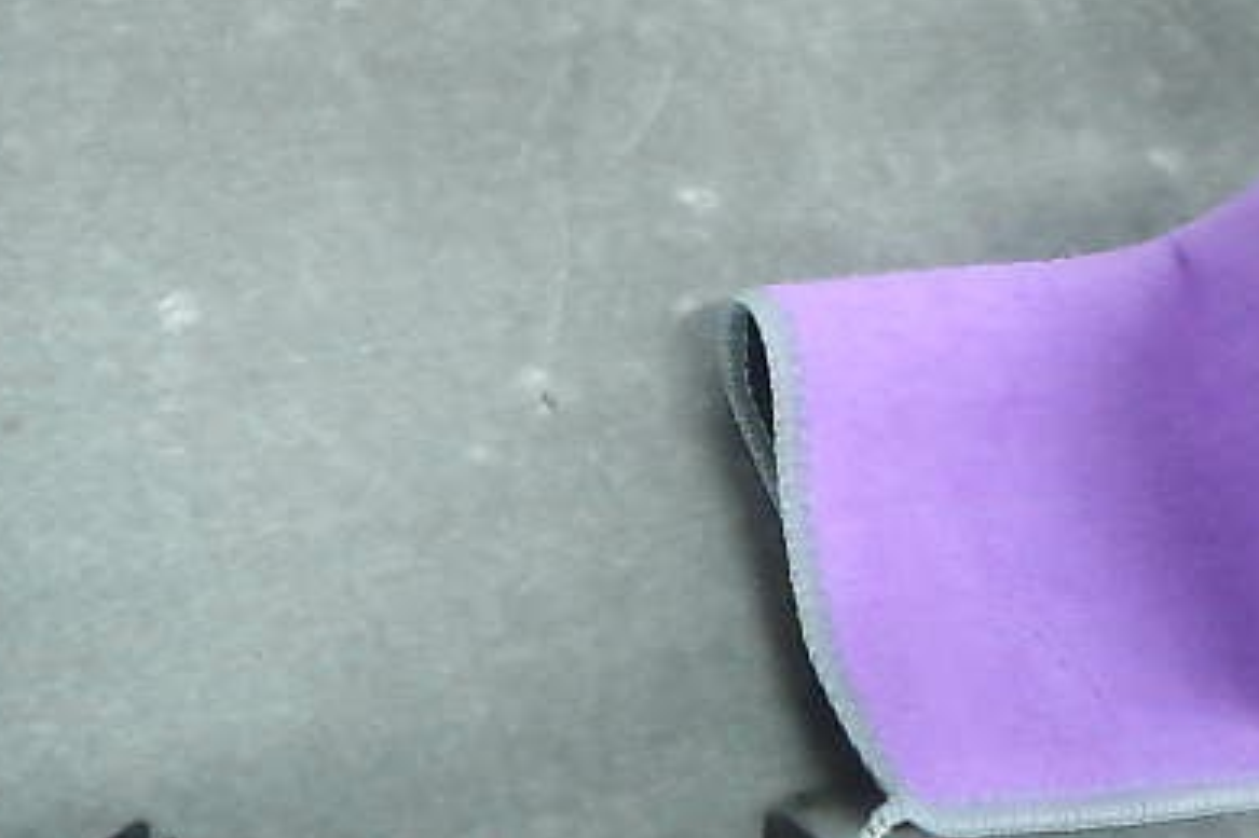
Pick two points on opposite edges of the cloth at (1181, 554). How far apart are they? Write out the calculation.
Real span ≈ 12.5 cm
Edges: (1094, 253), (1254, 803)
Span in pixels = √((1254 - 1094)² + (803 - 253)²) = 573 px
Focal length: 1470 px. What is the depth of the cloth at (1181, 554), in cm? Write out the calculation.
Depth = focal length × real span / span in pixels = 1470 × 12.5 / 573 = 32.1 cm
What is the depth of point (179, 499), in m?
0.292
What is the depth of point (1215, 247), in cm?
33.6
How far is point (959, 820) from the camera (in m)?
0.277
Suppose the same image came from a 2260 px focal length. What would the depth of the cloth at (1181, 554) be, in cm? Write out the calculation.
Depth = focal length × real span / span in pixels = 2260 × 12.5 / 573 = 49.3 cm
